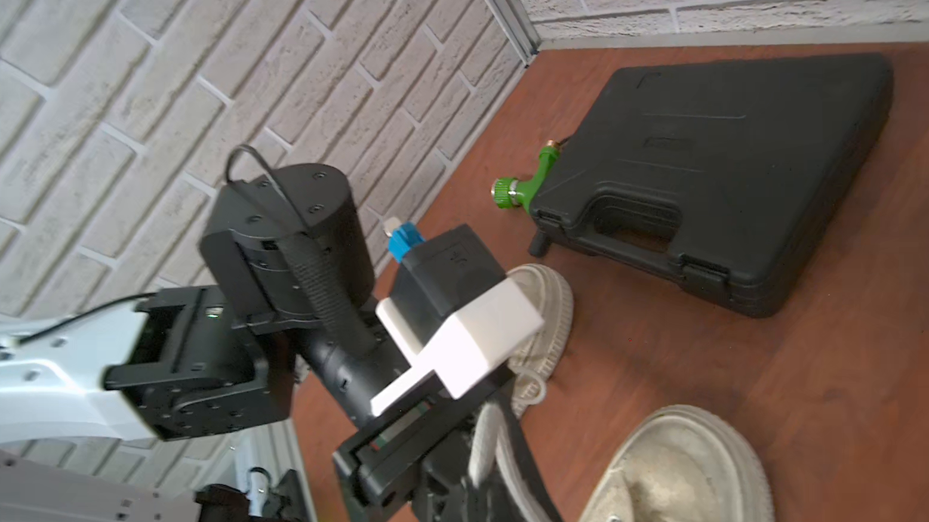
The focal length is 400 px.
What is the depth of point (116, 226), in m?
0.54
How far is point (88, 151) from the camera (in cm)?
49.9
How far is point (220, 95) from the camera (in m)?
0.55
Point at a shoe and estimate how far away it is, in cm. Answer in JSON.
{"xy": [683, 490], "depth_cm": 24.8}
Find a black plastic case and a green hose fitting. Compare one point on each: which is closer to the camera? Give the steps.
Black plastic case: pixel (703, 174), depth ~ 31.5 cm
Green hose fitting: pixel (511, 191), depth ~ 51.6 cm
Comparison: 31.5 < 51.6
Answer: black plastic case
